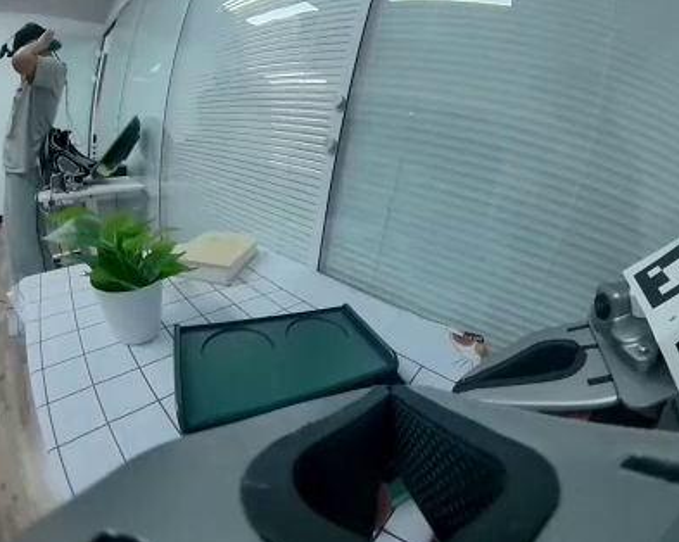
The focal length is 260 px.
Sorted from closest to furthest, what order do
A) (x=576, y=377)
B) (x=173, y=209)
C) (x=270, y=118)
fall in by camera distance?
1. (x=576, y=377)
2. (x=270, y=118)
3. (x=173, y=209)

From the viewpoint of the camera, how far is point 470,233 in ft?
1.603

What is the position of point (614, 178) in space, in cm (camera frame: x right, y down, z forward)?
(49.6, -17.0, 30.3)

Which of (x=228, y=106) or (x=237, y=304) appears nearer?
(x=237, y=304)

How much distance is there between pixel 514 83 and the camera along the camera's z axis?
36.3 cm

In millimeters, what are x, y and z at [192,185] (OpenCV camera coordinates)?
(-613, -344, 1004)

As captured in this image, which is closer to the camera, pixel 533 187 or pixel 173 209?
pixel 533 187

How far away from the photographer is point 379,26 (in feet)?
1.553

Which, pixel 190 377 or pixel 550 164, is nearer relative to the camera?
pixel 190 377

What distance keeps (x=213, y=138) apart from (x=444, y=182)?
83.7 cm

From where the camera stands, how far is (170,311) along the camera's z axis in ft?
1.444

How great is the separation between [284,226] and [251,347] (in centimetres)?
50.2

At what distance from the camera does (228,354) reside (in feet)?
0.950

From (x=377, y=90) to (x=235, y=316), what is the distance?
56.7 cm

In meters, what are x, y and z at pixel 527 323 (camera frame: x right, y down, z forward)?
(0.393, 0.117, 0.458)

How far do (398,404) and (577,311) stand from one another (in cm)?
54.4

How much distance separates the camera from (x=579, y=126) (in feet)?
1.039

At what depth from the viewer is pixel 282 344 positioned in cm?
32.3

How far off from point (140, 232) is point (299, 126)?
0.480 metres

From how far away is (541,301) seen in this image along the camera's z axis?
0.433 metres

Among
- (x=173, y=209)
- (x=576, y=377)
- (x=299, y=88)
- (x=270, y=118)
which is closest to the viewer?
(x=576, y=377)

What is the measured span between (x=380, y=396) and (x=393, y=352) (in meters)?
0.237

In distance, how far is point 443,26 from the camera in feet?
1.314
